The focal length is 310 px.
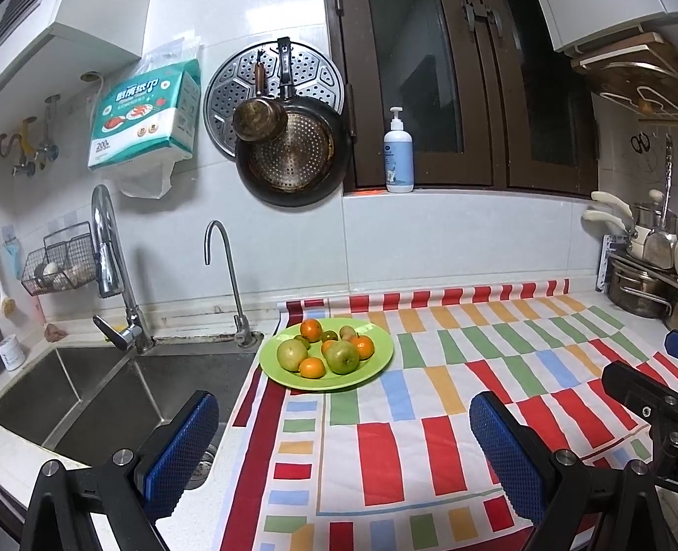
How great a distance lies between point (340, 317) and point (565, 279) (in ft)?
1.955

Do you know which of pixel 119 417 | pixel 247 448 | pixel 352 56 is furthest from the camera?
pixel 352 56

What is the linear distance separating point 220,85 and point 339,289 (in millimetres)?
530

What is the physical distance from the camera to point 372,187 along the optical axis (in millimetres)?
671

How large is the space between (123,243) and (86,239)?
136mm

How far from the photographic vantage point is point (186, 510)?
0.216 meters

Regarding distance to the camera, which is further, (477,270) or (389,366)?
(477,270)

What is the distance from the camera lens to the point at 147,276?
656 mm

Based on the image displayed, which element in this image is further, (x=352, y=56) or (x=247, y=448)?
(x=352, y=56)

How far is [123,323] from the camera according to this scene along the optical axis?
0.691m

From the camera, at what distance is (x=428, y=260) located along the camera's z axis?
0.652 meters

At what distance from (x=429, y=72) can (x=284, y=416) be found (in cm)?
76.9

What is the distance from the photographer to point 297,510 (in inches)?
8.91

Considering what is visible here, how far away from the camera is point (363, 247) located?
644 millimetres

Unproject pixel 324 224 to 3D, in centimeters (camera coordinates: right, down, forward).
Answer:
(-3.0, -10.7, 62.8)

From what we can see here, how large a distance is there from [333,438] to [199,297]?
0.504 metres

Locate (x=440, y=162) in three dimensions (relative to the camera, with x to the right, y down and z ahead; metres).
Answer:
(0.235, -0.269, 0.653)

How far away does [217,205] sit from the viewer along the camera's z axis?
0.611 m

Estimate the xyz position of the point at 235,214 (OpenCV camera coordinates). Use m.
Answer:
(-0.221, -0.135, 0.618)

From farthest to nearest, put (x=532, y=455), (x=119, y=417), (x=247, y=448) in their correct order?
(x=119, y=417) > (x=247, y=448) > (x=532, y=455)

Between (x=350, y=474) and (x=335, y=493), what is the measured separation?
2.9 cm

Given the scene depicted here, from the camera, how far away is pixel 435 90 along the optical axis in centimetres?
60.7

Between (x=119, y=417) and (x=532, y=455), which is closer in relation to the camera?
(x=532, y=455)
